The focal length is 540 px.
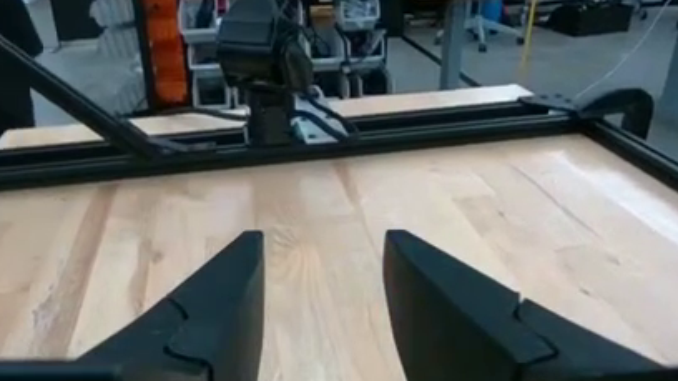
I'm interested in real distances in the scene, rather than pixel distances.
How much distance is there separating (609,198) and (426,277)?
0.507 meters

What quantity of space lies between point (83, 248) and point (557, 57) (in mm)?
3806

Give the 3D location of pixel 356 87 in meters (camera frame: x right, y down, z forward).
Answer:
(0.067, -0.444, 2.319)

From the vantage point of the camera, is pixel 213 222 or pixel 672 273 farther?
pixel 213 222

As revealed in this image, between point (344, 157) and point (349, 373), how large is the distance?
12.08 inches

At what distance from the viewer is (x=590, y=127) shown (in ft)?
2.157

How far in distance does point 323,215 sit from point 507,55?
143.17 inches

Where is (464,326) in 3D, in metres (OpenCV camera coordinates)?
(0.016, 0.018, 0.075)

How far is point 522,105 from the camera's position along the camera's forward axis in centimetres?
69.4

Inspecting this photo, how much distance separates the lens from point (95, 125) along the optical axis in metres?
0.530

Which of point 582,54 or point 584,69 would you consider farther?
point 582,54

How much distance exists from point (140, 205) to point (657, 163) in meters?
0.516

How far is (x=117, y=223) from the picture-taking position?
1.602 feet

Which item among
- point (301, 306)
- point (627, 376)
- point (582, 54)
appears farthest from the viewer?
point (582, 54)

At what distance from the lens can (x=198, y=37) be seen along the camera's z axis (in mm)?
2093

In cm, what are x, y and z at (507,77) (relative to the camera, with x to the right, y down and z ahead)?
(101.1, -69.3, 339.0)

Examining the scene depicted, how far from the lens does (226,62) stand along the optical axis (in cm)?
56.0

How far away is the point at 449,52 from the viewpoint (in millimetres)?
2557

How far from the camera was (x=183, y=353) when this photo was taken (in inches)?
2.32

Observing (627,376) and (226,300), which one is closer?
(627,376)

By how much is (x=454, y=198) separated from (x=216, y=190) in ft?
0.770

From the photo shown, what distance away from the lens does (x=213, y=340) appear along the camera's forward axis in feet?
0.205

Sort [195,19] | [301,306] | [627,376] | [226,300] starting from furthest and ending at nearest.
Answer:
[195,19], [301,306], [226,300], [627,376]
